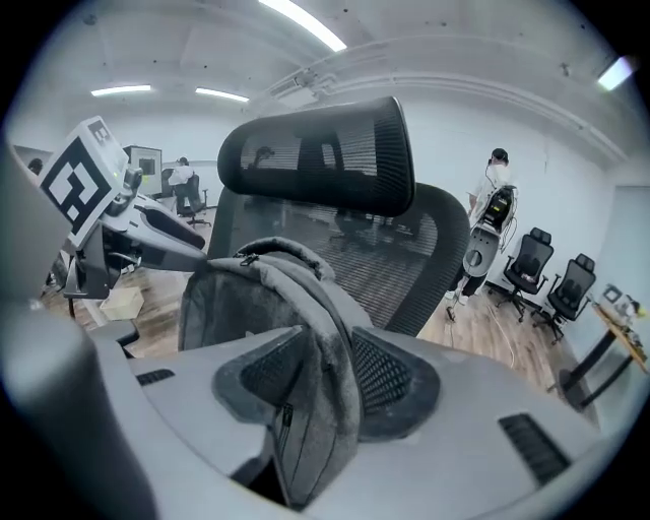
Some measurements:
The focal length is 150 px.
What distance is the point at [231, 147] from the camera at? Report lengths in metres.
0.226 m
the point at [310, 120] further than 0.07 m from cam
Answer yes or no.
yes
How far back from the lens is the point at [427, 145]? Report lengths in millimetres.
1867 mm
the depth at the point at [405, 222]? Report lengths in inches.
8.1 in
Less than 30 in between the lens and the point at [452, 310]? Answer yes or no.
no
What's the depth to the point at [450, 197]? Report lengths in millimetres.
173 mm
